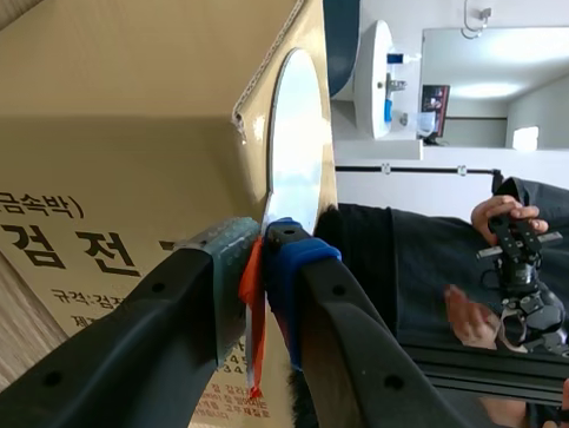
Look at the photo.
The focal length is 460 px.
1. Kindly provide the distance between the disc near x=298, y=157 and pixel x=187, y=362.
~7.5 cm
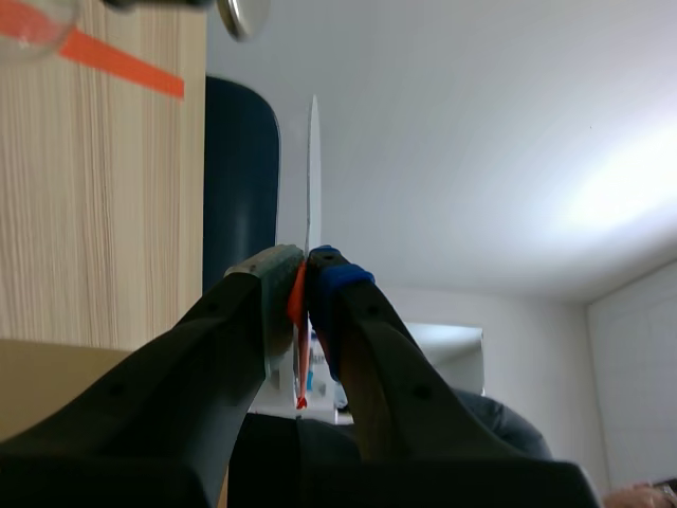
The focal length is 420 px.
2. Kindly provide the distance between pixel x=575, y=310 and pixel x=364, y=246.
~142.1 cm
